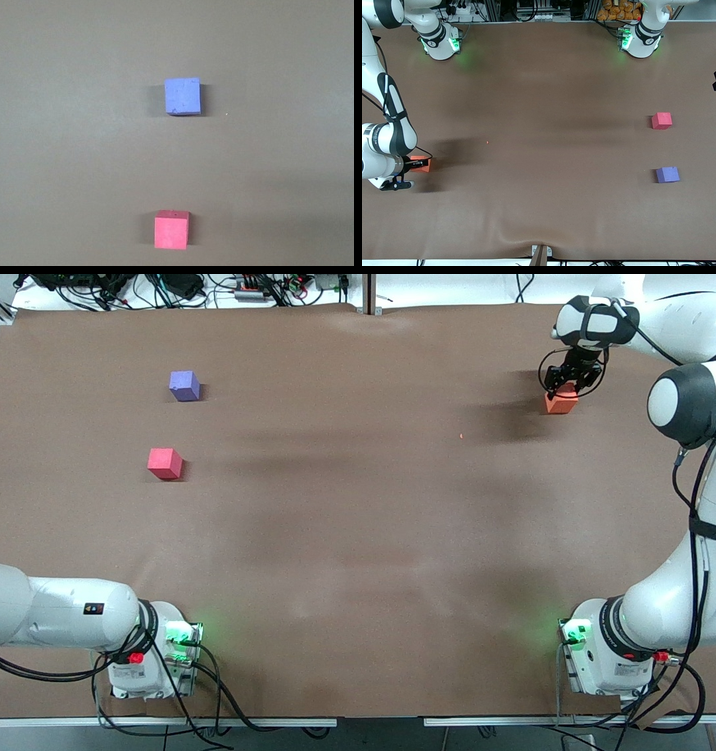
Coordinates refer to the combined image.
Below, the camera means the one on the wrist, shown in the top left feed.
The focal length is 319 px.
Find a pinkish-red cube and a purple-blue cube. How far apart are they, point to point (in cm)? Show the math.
Pinkish-red cube: at (172, 230), depth ≈ 58.8 cm
Purple-blue cube: at (182, 97), depth ≈ 55.9 cm
Offset in the image plane ≈ 23.9 cm
Depth offset = 58.8 - 55.9 = 2.9 cm
Total distance = √(offset in the image plane² + depth offset²) = √(23.9² + 2.9²) = 24.1 cm
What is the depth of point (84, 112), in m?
0.624
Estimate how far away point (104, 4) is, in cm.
59.7
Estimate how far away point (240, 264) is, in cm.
65.4
